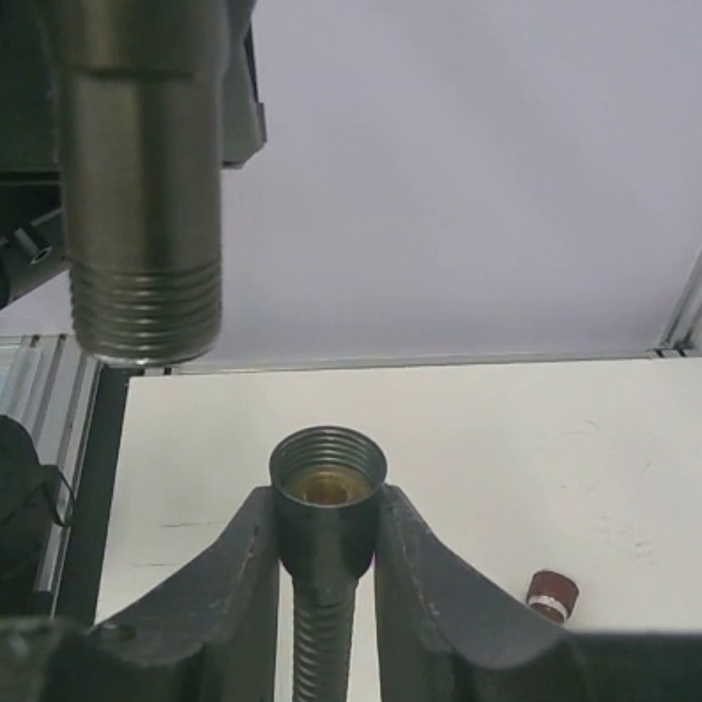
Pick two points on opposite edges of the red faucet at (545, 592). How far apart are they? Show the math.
Real size ≈ 3.7 cm
Edge pixels: (528, 584), (573, 606)
Apparent size = √((573 − 528)² + (606 − 584)²) = 50 px
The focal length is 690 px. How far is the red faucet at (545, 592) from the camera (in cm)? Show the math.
Depth = focal length × real size / apparent size = 690 × 3.7 / 50 = 51.1 cm
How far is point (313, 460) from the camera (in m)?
0.139
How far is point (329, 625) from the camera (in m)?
0.142
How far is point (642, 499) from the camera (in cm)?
65.9
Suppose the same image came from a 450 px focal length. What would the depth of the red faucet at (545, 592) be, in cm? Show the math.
Depth = focal length × real size / apparent size = 450 × 3.7 / 50 = 33.3 cm
